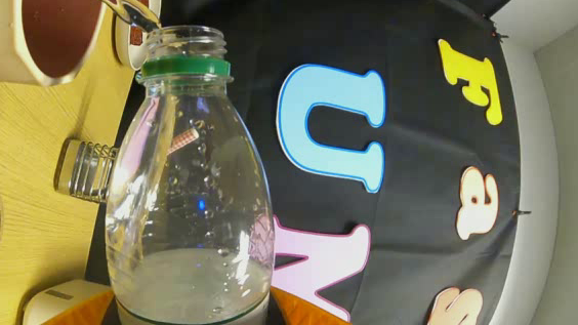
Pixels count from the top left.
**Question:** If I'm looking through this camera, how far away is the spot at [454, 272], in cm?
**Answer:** Maybe 85.9 cm.

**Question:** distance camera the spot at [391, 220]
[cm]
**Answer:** I'd say 78.3 cm.

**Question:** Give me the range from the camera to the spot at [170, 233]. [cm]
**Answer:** Close to 9.4 cm.

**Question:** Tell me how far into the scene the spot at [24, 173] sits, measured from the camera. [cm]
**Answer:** The depth is 25.0 cm.

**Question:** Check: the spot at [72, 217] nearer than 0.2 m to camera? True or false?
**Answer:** false

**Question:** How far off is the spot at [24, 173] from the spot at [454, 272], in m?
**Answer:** Looks like 1.036 m.

